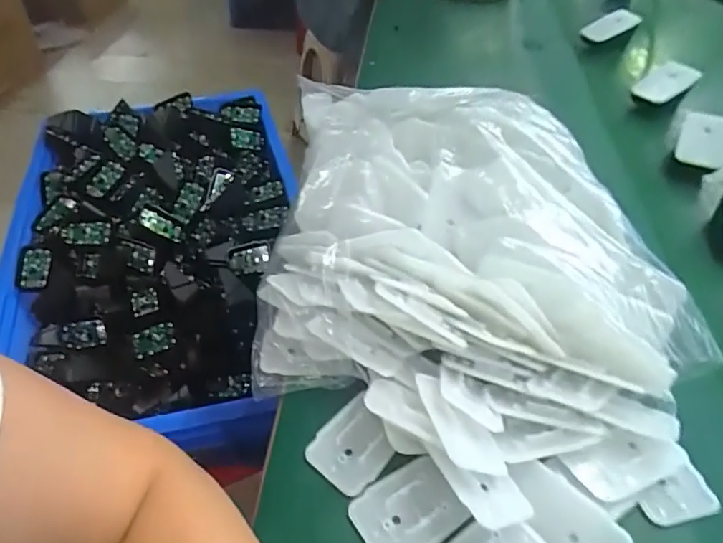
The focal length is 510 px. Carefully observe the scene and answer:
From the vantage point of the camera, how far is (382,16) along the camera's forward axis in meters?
0.734

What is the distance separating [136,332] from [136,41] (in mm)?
1453

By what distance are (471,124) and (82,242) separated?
0.487 metres

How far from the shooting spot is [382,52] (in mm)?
798

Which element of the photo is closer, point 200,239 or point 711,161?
point 711,161

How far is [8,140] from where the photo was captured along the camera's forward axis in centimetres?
154.4

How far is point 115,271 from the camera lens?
2.003 feet

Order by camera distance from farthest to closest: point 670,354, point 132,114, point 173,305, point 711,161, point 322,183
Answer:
point 132,114 → point 173,305 → point 711,161 → point 322,183 → point 670,354

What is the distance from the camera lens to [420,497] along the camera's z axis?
32.9cm

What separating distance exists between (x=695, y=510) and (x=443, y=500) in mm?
139

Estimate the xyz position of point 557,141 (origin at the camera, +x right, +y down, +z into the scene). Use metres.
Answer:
(0.154, -0.106, 0.446)

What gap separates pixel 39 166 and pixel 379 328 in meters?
0.581

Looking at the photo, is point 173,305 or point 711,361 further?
point 173,305

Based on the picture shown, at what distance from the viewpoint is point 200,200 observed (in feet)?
2.171

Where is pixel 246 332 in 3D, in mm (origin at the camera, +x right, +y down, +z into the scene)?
(-140, 73, 602)

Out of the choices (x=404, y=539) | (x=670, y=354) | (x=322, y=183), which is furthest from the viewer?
(x=322, y=183)

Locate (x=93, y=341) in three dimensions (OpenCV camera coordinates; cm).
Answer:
(-31.1, 8.2, 55.3)

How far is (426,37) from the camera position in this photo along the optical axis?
0.759 meters

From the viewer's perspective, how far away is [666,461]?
334mm

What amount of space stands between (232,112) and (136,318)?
1.233ft

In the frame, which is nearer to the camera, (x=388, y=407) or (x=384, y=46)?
(x=388, y=407)

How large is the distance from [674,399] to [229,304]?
0.432m

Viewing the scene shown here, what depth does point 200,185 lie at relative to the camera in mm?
668
